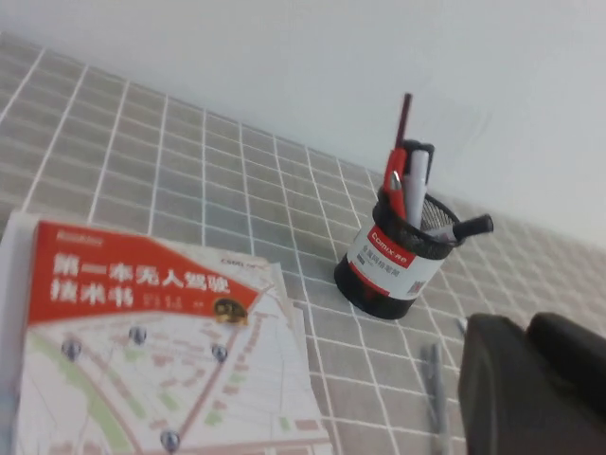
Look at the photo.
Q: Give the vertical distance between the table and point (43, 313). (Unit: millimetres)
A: It's 34mm up.
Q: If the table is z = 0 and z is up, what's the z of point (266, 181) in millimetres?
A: Its height is 0mm.
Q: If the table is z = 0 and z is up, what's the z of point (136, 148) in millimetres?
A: It's 0mm up.
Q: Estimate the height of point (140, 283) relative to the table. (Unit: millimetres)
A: Its height is 37mm.
